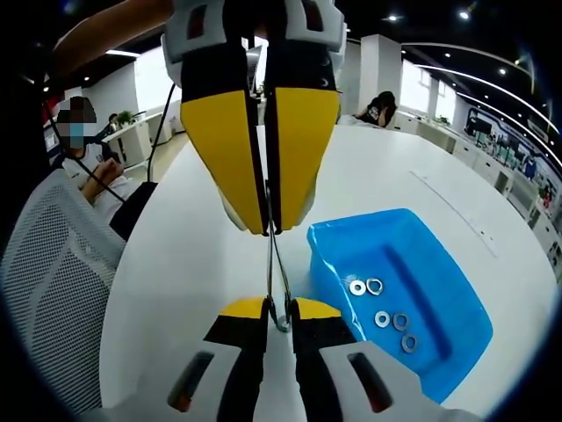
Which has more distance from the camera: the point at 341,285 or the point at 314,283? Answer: point at 314,283
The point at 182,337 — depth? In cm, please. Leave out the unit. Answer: 11.5
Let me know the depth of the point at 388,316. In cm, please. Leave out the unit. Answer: 12.6
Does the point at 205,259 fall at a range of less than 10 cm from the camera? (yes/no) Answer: No
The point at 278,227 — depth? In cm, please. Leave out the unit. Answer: 6.3
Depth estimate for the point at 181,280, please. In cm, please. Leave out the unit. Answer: 15.9
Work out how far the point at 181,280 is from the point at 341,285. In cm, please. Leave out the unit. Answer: 15.0
